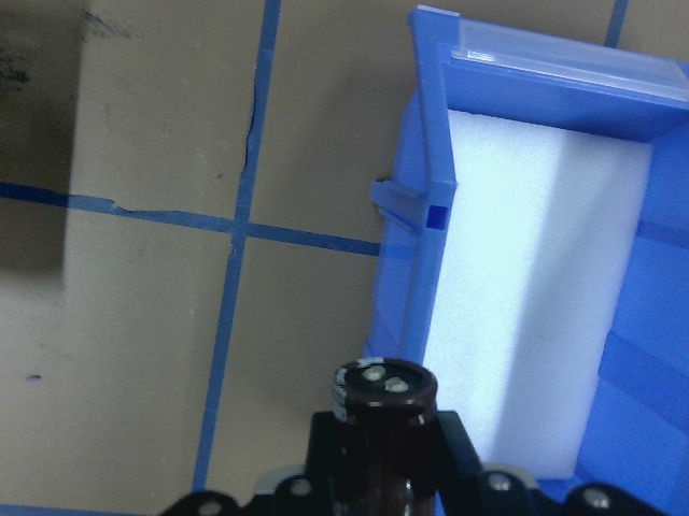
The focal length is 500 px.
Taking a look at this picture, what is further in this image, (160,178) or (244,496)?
(244,496)

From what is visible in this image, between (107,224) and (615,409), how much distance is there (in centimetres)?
38.6

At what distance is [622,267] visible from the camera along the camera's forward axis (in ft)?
1.24

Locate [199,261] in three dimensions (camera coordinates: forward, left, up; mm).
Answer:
(342, 104, -5)

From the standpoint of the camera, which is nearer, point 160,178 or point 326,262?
point 160,178

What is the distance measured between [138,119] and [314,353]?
200mm

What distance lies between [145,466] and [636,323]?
37.7 centimetres

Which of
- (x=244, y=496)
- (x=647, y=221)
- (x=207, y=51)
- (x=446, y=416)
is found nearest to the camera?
(x=446, y=416)

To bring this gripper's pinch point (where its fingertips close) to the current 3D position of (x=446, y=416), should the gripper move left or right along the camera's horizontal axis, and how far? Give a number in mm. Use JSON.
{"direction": "right", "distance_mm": 19}

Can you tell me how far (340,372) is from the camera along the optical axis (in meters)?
0.15

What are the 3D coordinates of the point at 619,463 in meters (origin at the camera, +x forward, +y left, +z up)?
(0.361, -0.196, -0.153)

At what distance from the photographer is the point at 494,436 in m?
0.39

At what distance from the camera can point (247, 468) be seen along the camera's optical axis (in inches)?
14.99

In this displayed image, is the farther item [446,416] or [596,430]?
[596,430]

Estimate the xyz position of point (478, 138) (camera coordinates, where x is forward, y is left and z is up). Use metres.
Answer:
(0.342, -0.088, 0.080)

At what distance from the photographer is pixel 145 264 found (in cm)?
33.8

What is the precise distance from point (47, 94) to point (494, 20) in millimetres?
292

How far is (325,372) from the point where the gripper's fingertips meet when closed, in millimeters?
217

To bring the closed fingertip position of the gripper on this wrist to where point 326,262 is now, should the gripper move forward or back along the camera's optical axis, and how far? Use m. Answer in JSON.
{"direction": "forward", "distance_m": 0.195}

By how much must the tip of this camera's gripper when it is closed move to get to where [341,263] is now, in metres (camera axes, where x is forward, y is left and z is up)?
(0.197, 0.017, 0.054)

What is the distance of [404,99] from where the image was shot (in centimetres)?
33.8

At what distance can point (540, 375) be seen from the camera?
386 mm

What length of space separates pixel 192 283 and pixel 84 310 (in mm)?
74

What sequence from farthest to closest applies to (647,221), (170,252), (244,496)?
(244,496) → (647,221) → (170,252)

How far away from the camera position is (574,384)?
1.285 feet

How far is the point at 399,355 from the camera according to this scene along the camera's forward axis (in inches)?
9.41

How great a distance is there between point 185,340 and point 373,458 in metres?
0.25
